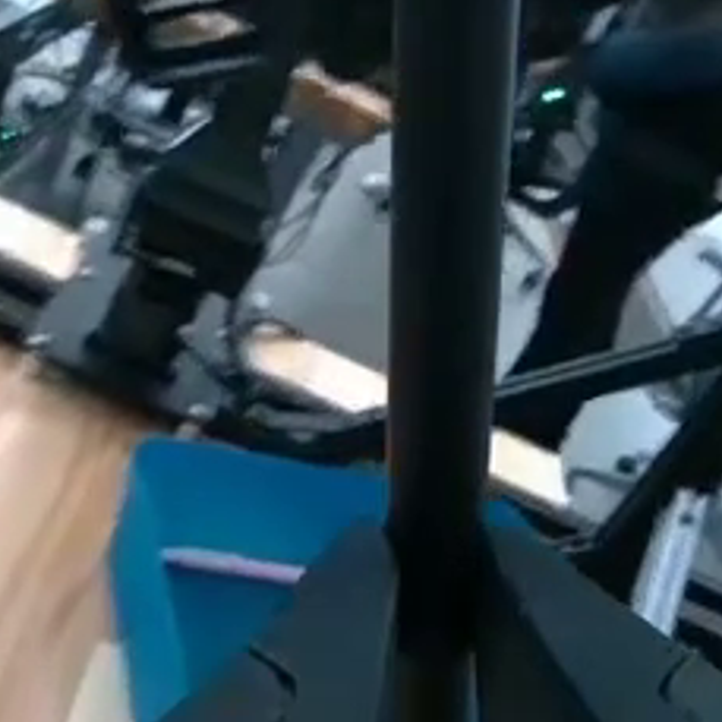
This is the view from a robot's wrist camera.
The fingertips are 0.324 m off the table.
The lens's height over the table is 0.387 m.
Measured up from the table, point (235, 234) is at 0.128 m.
